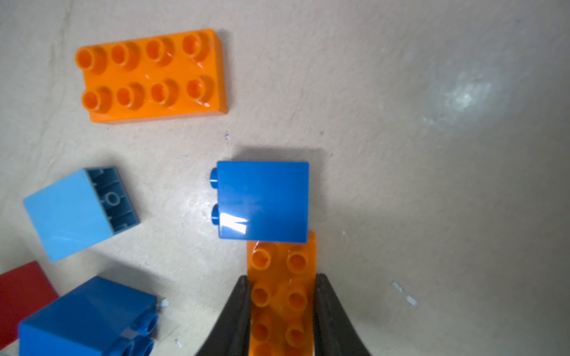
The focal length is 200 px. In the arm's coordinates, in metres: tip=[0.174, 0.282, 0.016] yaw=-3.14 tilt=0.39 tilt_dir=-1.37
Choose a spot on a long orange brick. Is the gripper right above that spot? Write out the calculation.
Long orange brick: pixel (280, 296)
Spot straight below the gripper: (283, 290)
Error right in the picture: about -0.001 m
Error up in the picture: about 0.002 m
Picture right, in the arm's axes = (cos(yaw), sin(yaw)) = (cos(-3.14), sin(-3.14)) = (-1.000, -0.002)
Picture up, in the arm's axes = (-sin(yaw), cos(yaw)) = (0.002, -1.000)
Move = error right * picture right + error up * picture up = -0.001 * (-1.000, -0.002) + 0.002 * (0.002, -1.000) = (0.001, -0.002) m
Goal = tip + move = (0.174, 0.282) + (0.001, -0.002) = (0.175, 0.280) m
Distance to move = sqrt(0.001^2 + (-0.002)^2) = 0.002 m
Lined up (within 0.02 m)? 0.002 < 0.02, so yes
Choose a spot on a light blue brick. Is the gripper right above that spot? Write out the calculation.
Light blue brick: pixel (70, 212)
Spot straight below the gripper: (283, 290)
Error right in the picture: about -0.100 m
Error up in the picture: about 0.033 m
Picture right, in the arm's axes = (cos(yaw), sin(yaw)) = (cos(-3.14), sin(-3.14)) = (-1.000, -0.002)
Picture up, in the arm's axes = (-sin(yaw), cos(yaw)) = (0.002, -1.000)
Move = error right * picture right + error up * picture up = -0.100 * (-1.000, -0.002) + 0.033 * (0.002, -1.000) = (0.100, -0.033) m
Goal = tip + move = (0.174, 0.282) + (0.100, -0.033) = (0.274, 0.249) m
Distance to move = sqrt(0.100^2 + (-0.033)^2) = 0.105 m
Lined up (within 0.02 m)? 0.105 >= 0.02, so no
